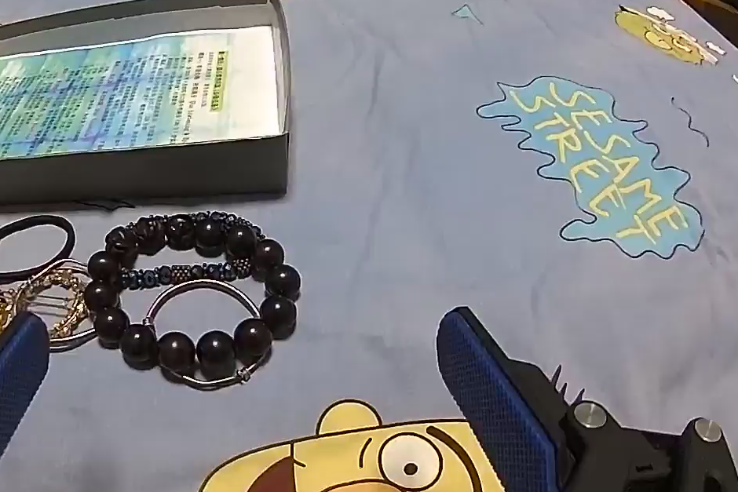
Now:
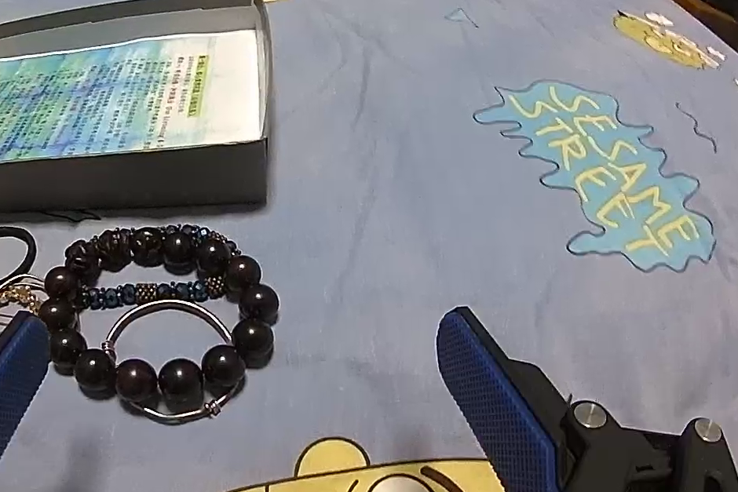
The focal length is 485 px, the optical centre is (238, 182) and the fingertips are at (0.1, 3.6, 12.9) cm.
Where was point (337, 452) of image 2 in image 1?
[353, 413]
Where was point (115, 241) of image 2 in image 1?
[151, 227]
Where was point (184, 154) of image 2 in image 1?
[209, 148]
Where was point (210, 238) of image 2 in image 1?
[237, 224]
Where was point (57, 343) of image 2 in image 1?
[102, 320]
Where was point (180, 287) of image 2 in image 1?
[211, 268]
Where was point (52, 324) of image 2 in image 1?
[96, 304]
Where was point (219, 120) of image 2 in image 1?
[241, 115]
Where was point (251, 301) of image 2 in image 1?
[276, 280]
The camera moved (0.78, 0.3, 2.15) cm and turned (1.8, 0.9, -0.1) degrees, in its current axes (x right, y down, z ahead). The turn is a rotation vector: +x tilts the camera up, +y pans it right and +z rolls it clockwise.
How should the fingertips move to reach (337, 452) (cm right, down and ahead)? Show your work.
Match in image 1: (353, 413)
Lens distortion: too large to triangulate
Estimated depth ≈ 13.7 cm
Right of the camera ≈ 3.2 cm
Down from the camera ≈ 8.7 cm
From the fingertips = (right, down, depth) − fingertips = (3.2, 8.7, 13.7) − (0.1, 3.6, 12.9) = (3.1, 5.1, 0.8) cm
Between the fingers? no
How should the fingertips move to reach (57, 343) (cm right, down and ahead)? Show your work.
Match in image 1: (102, 320)
Lens distortion: too large to triangulate
Estimated depth ≈ 15.7 cm
Right of the camera ≈ -6.4 cm
Down from the camera ≈ 5.7 cm
From the fingertips = (right, down, depth) − fingertips = (-6.4, 5.7, 15.7) − (0.1, 3.6, 12.9) = (-6.5, 2.1, 2.8) cm
Between the fingers? no
